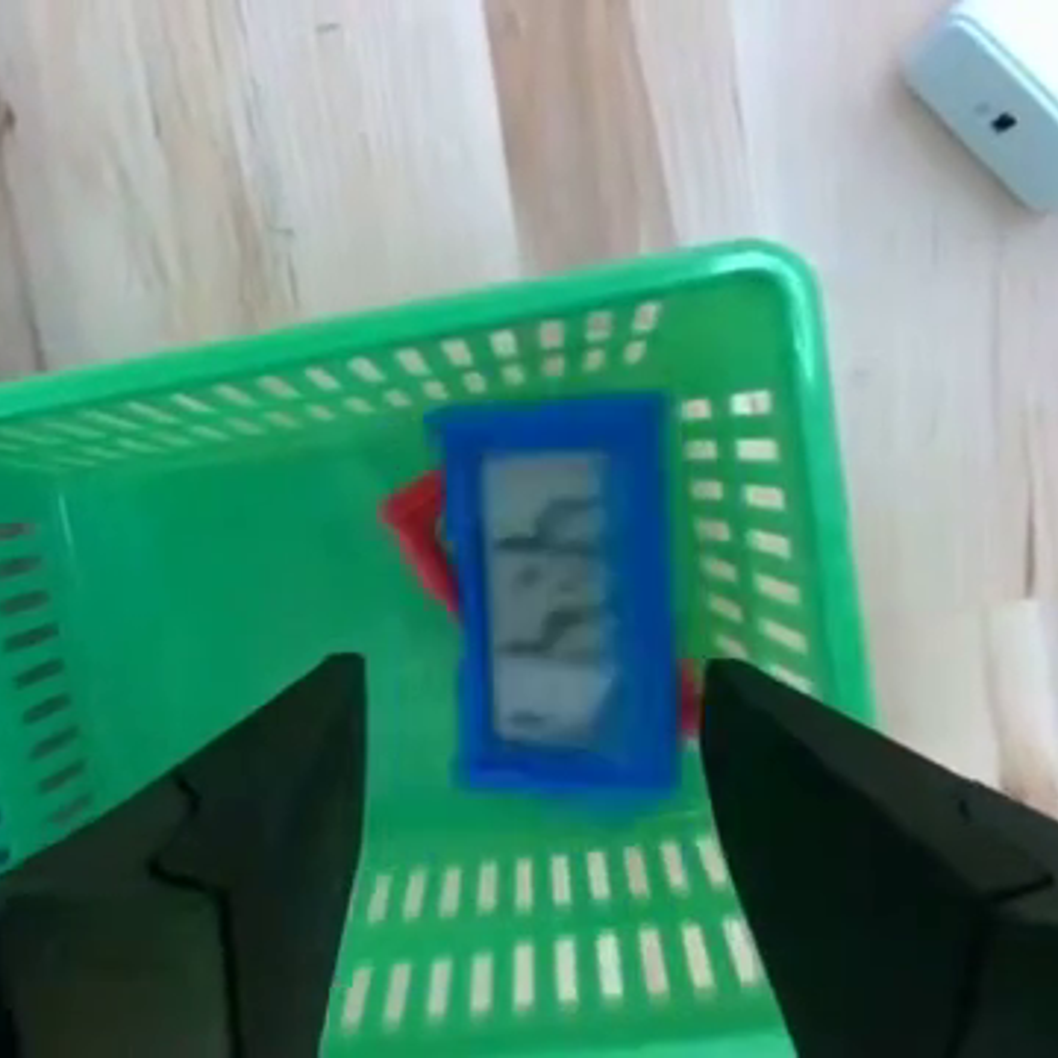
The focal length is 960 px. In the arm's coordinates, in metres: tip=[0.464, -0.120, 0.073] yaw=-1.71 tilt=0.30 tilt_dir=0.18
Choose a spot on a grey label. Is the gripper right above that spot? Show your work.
Grey label: at (551, 601)
Going straight down, the gripper lands at: (543, 626)
Error right in the image ≈ 0.001 m
Error up in the image ≈ 0.004 m
Image right, in the arm's axes = (cos(yaw), sin(yaw)) = (cos(-1.71), sin(-1.71)) = (-0.139, -0.990)
Image up, in the arm's axes = (-sin(yaw), cos(yaw)) = (0.990, -0.139)
Move = error right × image right + error up × image up = 0.001 × (-0.139, -0.990) + 0.004 × (0.990, -0.139) = (0.004, -0.002) m
Goal = tip + move = (0.464, -0.120) + (0.004, -0.002) = (0.468, -0.122) m
Length of the move = √(0.004² + (-0.002)²) = 0.004 m
Lined up (within 0.02 m)? 0.004 < 0.02, so yes
